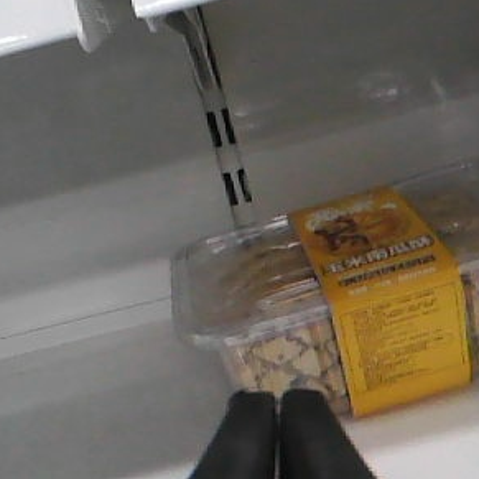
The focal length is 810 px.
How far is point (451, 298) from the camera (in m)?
0.444
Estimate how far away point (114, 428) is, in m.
0.548
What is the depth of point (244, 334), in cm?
44.6
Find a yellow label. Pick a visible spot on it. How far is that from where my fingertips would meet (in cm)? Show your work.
Where the fingertips would meet: pixel (276, 447), depth ≈ 12.0 cm
Yellow label: pixel (390, 280), depth ≈ 43.9 cm
Forward = object depth - fingertip depth = 43.9 - 12.0 = 31.9 cm
Right of the fingertips ≈ 6.2 cm
Down from the fingertips ≈ -1.0 cm
Total distance = √(forward² + right² + down²) = √(31.9² + 6.2² + (-1.0)²) = 32.5 cm
